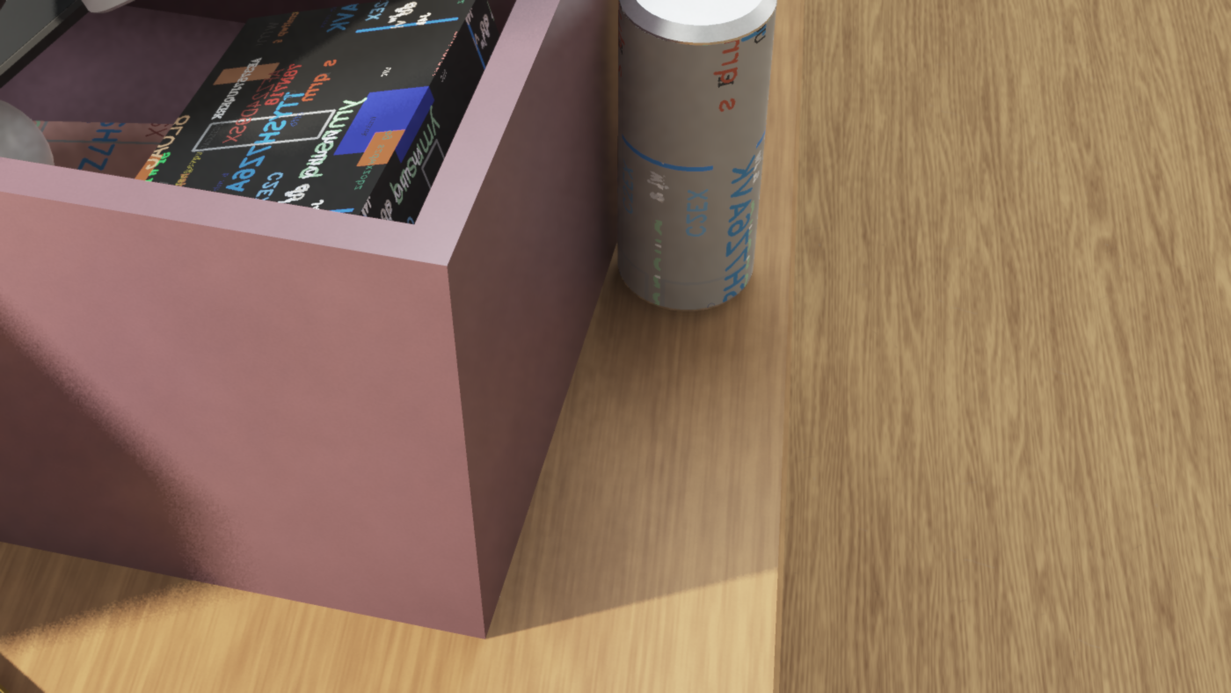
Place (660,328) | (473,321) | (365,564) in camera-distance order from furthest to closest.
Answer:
(660,328) > (365,564) > (473,321)

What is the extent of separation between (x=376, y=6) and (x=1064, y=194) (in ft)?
4.282

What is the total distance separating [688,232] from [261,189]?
0.158 metres

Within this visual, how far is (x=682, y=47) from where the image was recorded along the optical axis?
54.0 centimetres

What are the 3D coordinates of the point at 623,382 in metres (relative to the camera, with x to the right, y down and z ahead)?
(0.003, 0.013, 0.613)

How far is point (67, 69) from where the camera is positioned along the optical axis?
28.81 inches

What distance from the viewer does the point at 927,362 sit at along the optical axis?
5.292ft

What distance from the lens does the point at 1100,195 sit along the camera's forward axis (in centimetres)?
177.5

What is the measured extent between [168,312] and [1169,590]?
1173 millimetres

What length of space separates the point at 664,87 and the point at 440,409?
15.8cm

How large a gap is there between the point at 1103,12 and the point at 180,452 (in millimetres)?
1713

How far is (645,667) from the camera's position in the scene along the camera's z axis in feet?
1.742

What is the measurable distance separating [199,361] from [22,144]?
0.615 feet

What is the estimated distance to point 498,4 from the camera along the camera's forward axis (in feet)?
2.343

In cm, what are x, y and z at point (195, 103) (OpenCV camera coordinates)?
(-14.7, -8.5, 58.2)

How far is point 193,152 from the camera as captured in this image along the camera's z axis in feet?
1.821

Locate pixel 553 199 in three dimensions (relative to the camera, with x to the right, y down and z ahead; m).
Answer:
(-0.020, -0.047, 0.526)

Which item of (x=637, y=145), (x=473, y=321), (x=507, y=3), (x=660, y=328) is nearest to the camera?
(x=473, y=321)

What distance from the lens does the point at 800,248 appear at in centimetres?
172.0

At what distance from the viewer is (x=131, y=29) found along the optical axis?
75.1 centimetres

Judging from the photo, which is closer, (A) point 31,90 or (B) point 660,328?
(B) point 660,328

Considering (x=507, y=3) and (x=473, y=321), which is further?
(x=507, y=3)

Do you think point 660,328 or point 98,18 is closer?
point 660,328
